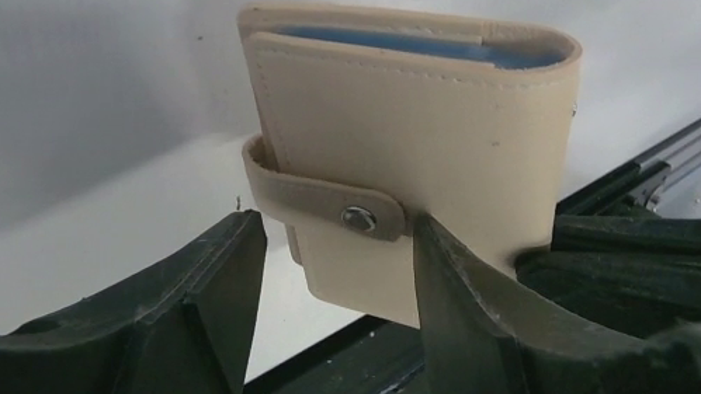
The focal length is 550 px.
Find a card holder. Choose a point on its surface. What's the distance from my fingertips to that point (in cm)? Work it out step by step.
Where the fingertips would meet: pixel (331, 220), depth ≈ 15.0 cm
Card holder: pixel (417, 142), depth ≈ 12.4 cm
Forward = object depth - fingertip depth = 12.4 - 15.0 = -2.6 cm
Right of the fingertips ≈ 2.0 cm
Down from the fingertips ≈ -2.0 cm
Distance = √(forward² + right² + down²) = √((-2.6)² + 2.0² + (-2.0)²) = 3.8 cm
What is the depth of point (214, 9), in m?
0.16
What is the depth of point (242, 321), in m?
0.13
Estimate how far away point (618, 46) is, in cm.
33.3
